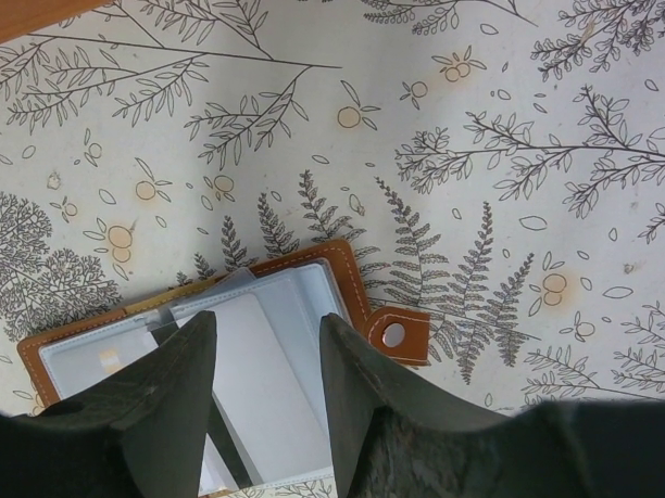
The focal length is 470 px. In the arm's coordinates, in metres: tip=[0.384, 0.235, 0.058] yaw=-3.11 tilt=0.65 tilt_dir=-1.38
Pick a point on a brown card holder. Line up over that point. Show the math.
Brown card holder: pixel (334, 252)
Spot straight below the gripper: (279, 291)
Error right in the image ≈ 0.021 m
Error up in the image ≈ 0.014 m
Image right, in the arm's axes = (cos(yaw), sin(yaw)) = (cos(-3.11), sin(-3.11)) = (-1.000, -0.032)
Image up, in the arm's axes = (-sin(yaw), cos(yaw)) = (0.032, -1.000)
Move = error right * image right + error up * image up = 0.021 * (-1.000, -0.032) + 0.014 * (0.032, -1.000) = (-0.021, -0.015) m
Target = tip + move = (0.384, 0.235) + (-0.021, -0.015) = (0.363, 0.220) m
Distance to move = sqrt((-0.021)^2 + (-0.015)^2) = 0.026 m
Lined up already (within 0.02 m)? 0.026 >= 0.02, so no
